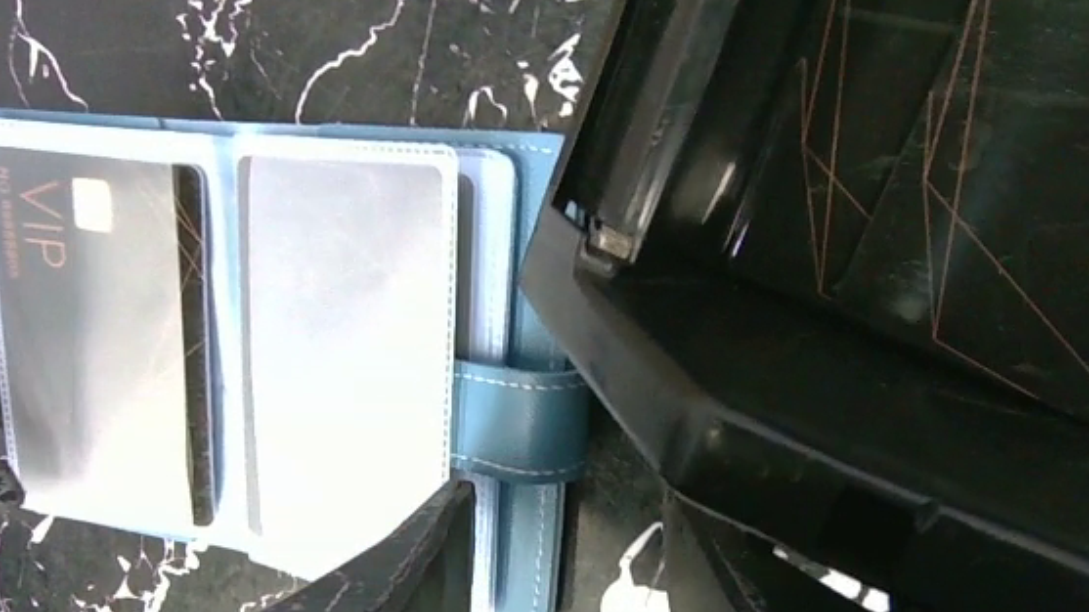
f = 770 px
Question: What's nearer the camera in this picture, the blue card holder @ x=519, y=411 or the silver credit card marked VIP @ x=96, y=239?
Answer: the blue card holder

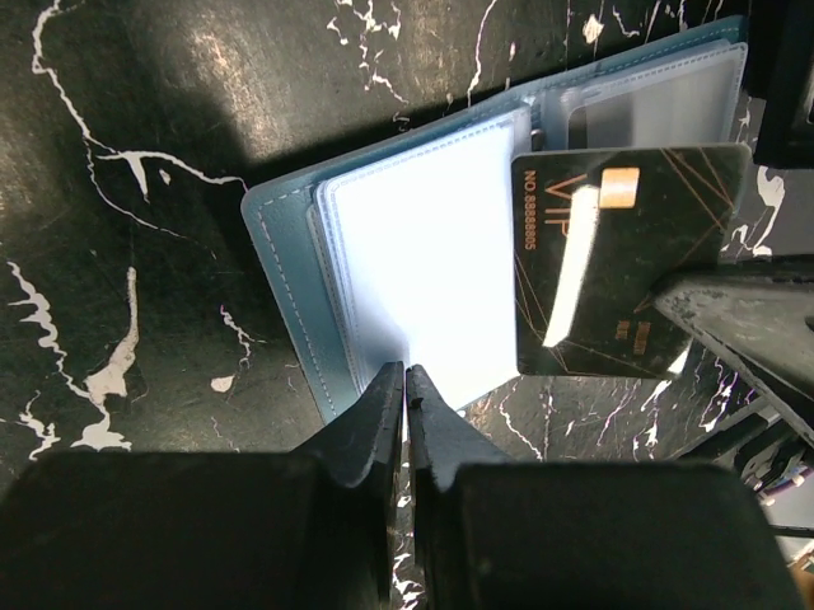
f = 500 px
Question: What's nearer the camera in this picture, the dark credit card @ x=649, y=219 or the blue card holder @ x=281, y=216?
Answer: the blue card holder

